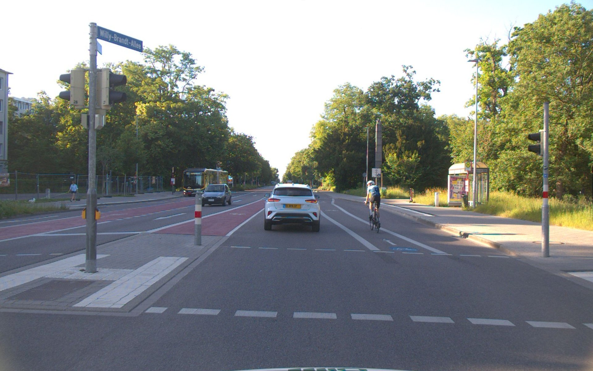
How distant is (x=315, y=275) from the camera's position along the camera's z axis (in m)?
8.43

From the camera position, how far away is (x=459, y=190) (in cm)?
3566

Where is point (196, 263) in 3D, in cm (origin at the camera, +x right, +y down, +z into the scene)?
(-200, 147, 951)

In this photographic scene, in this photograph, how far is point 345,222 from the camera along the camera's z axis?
20869 mm

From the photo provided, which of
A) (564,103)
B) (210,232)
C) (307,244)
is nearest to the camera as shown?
(307,244)

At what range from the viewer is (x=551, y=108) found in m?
43.1

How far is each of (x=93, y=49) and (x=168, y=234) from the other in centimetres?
707

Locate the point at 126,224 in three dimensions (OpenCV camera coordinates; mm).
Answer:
(-6368, 1459, 18120)

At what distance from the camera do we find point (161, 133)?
7107 cm

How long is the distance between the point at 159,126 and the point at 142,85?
7502 millimetres

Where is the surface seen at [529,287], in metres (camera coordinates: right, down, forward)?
(3.62, 1.58, 7.92)

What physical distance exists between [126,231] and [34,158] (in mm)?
69396

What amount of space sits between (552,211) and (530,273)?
1312 cm

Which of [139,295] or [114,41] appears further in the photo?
[114,41]

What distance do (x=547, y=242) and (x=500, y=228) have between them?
448 centimetres

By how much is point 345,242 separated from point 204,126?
66.0 metres

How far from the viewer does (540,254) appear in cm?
1178

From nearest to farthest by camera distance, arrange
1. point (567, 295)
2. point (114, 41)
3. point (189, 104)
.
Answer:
point (567, 295), point (114, 41), point (189, 104)

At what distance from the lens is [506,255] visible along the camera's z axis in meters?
11.8

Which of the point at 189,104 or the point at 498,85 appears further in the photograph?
the point at 189,104

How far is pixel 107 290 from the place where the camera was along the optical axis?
6979 millimetres

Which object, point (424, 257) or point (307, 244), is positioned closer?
point (424, 257)

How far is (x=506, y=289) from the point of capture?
772 cm
